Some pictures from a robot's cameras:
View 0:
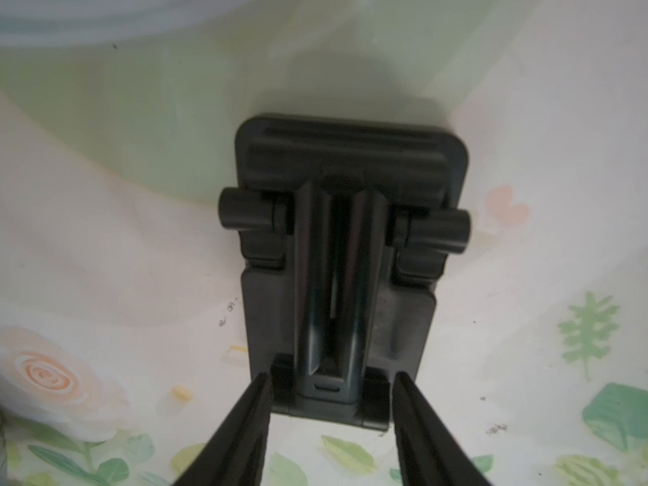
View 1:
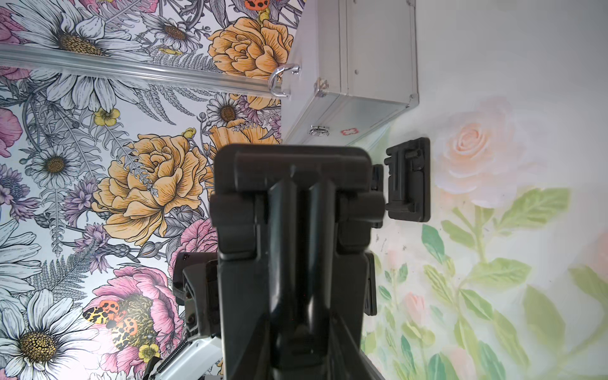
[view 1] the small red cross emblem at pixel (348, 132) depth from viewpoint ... 17.2 in.
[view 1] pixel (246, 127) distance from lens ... 29.9 in.
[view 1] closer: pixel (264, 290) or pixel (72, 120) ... Pixel (264, 290).
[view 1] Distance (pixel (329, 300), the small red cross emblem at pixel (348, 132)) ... 15.7 in.
